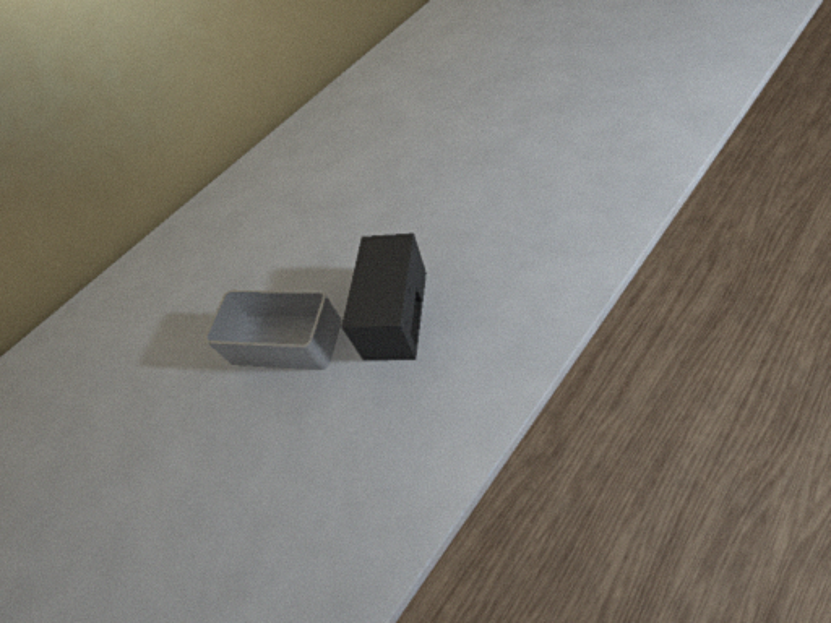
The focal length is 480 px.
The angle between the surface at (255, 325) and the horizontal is 1°.
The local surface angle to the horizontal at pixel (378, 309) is 0°.
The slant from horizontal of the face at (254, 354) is 90°.
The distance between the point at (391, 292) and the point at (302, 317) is 17.4 centimetres.
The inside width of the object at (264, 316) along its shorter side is 7.5 centimetres.
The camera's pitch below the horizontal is 54°.
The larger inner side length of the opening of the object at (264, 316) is 14.3 centimetres.
